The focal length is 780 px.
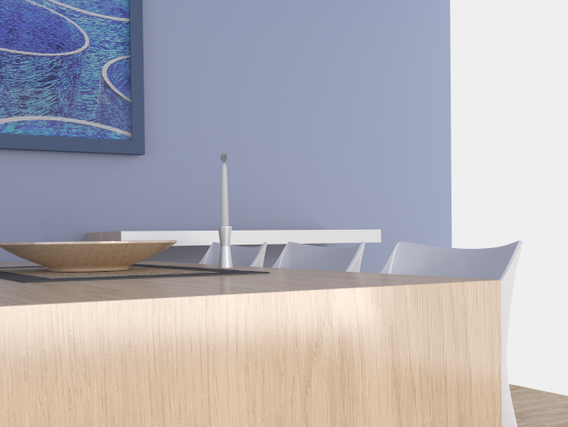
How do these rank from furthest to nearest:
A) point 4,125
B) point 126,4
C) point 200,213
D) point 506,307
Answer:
point 200,213
point 126,4
point 4,125
point 506,307

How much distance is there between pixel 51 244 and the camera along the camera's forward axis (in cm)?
193

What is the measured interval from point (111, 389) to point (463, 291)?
2.29 ft

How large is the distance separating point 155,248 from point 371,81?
8.23 feet

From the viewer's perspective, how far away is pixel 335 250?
2.51m

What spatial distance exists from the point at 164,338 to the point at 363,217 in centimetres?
317

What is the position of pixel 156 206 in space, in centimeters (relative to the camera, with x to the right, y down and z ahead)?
(-60, -3, 364)

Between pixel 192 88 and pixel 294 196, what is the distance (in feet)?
2.50

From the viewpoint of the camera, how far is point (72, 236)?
11.3ft

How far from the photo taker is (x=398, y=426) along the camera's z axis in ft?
4.52

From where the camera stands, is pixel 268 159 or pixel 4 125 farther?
pixel 268 159

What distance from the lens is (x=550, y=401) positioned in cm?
374

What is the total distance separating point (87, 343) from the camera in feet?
3.59

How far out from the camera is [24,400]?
1045mm

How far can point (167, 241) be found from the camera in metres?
2.10

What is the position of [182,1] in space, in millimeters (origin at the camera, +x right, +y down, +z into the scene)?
(-484, -1005, 3747)

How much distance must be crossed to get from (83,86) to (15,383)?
2552 millimetres

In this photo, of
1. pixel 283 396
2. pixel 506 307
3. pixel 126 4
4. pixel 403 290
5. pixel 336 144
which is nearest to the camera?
pixel 283 396

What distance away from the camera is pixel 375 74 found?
433 centimetres

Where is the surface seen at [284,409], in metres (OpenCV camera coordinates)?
(0.00, 0.32, 1.26)

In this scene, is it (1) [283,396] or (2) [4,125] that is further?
(2) [4,125]

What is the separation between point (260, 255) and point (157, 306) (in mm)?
1632
